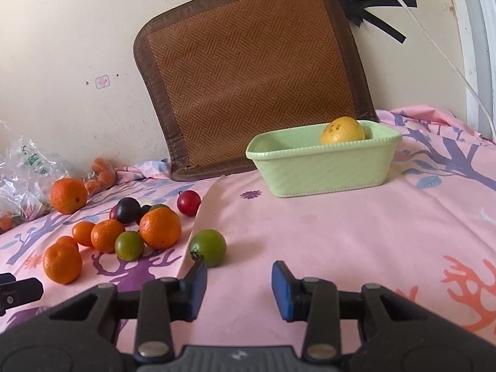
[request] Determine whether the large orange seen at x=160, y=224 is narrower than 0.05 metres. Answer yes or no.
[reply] yes
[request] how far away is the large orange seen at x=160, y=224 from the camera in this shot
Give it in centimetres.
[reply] About 24.5 centimetres from the camera.
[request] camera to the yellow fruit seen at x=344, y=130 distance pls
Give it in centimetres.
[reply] Roughly 34.5 centimetres from the viewpoint.
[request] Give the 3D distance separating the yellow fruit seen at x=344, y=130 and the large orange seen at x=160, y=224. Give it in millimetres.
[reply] About 257 millimetres, straight-line.
